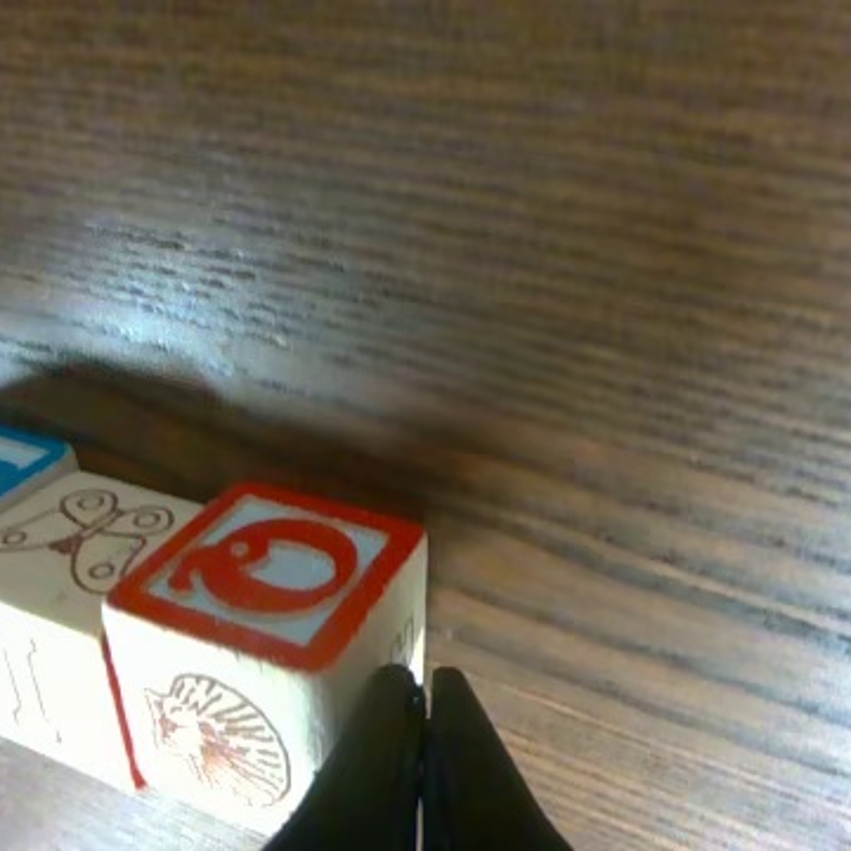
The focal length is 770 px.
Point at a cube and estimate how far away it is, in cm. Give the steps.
Pixel: (268, 606)
Endpoints: (140, 765), (380, 516)
Apparent size = sqrt((380 - 140)^2 + (765 - 516)^2) = 346 px
Real size ≈ 4.4 cm
Depth = focal length * real size / apparent size = 770 * 4.4 / 346 = 9.8 cm
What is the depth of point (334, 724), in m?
0.087
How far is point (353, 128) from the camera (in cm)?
8.4
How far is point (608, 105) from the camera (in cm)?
7.3
